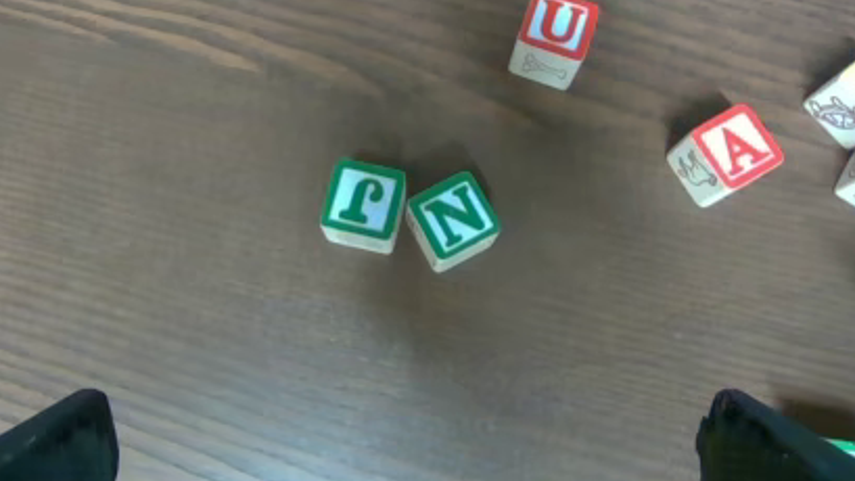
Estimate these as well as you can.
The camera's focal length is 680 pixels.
Prompt: I'm about to grab the green cube at (450, 214). How wide is it?
Response: The green cube at (450, 214) is roughly 0.032m across.

Prompt: How far away from the viewer does the green cube at (450, 214) sit?
Response: Along the camera's viewing axis, the green cube at (450, 214) is 0.275m out.

